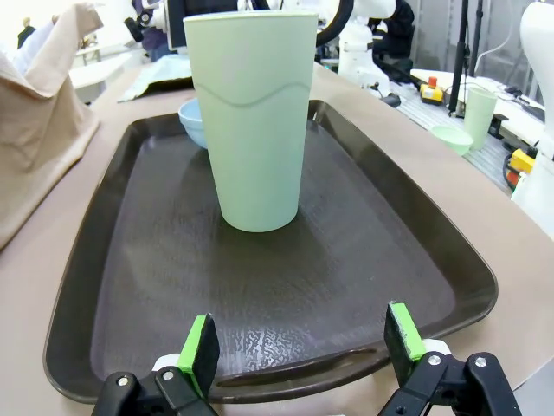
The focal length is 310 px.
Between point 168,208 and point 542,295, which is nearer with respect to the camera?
point 542,295

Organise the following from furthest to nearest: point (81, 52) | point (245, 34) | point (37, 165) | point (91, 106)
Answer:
point (81, 52)
point (91, 106)
point (37, 165)
point (245, 34)

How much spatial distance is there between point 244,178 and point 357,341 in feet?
0.45

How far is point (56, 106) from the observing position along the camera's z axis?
13.77 inches

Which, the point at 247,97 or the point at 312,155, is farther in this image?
the point at 312,155

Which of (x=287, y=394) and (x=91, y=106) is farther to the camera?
(x=91, y=106)

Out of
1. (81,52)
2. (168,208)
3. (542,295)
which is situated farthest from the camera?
(81,52)

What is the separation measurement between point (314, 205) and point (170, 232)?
0.423ft

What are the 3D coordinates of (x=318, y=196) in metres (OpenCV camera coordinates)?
(0.040, -0.016, 0.293)

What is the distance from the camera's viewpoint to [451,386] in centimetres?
7.9

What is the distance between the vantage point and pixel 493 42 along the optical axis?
2.11 m

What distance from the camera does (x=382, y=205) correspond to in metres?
0.28

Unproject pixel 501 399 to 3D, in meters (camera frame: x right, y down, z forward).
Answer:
(0.063, 0.052, 0.061)

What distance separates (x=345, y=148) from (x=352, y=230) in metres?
0.14

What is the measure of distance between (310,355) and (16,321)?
0.22 metres

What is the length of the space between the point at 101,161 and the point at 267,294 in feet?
1.01

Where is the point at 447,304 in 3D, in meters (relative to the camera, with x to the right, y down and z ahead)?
(0.119, 0.063, 0.189)

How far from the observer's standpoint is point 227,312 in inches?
7.60

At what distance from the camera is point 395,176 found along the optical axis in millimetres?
278

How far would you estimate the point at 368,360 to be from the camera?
150 millimetres

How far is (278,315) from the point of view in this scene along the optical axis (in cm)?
19.2

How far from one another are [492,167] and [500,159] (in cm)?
8.1

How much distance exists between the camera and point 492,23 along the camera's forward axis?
2.02 m
